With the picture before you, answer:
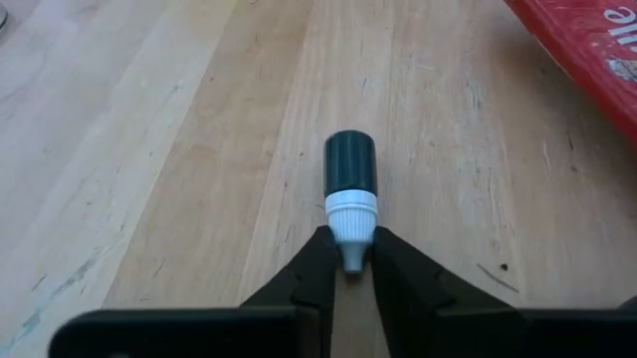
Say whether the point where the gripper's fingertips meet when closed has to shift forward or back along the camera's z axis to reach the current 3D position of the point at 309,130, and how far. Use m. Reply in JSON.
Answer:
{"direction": "forward", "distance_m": 0.032}

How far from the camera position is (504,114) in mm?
135

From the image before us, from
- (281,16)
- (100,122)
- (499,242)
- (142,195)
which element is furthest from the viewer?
(281,16)

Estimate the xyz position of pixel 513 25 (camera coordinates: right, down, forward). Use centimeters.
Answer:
(9.8, -8.0, 16.3)

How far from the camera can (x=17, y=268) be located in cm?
12.2

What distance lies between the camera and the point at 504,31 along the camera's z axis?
16.1cm

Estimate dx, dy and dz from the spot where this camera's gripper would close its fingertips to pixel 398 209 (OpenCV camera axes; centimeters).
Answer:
(1.8, -0.9, 0.9)

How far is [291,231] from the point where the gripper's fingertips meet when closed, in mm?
23

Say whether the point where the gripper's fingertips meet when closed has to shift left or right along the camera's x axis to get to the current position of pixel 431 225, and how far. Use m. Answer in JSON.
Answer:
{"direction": "right", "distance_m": 0.029}

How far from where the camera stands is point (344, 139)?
0.381ft

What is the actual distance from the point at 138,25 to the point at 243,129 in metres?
0.12

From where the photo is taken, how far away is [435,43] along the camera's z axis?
0.16 m

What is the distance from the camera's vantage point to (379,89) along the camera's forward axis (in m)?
0.15

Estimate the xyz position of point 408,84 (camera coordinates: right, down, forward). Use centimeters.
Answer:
(4.1, -4.6, 15.0)

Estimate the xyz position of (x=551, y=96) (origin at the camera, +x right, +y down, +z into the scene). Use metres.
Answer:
(0.099, -0.037, 0.138)

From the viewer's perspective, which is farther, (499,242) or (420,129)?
(420,129)

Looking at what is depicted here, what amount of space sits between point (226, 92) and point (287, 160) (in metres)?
0.05

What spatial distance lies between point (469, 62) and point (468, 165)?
60mm

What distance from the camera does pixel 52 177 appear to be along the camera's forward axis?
0.466ft

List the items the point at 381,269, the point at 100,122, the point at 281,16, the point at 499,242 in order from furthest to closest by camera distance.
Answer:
1. the point at 281,16
2. the point at 100,122
3. the point at 499,242
4. the point at 381,269

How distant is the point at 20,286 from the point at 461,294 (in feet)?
0.49

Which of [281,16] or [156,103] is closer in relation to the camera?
[156,103]

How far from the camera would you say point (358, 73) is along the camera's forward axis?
0.16 metres

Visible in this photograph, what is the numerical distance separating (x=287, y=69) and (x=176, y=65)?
0.203 feet

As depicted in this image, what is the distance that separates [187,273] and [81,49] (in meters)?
0.16

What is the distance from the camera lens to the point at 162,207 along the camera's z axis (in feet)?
0.42

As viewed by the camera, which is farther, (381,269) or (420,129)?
(420,129)
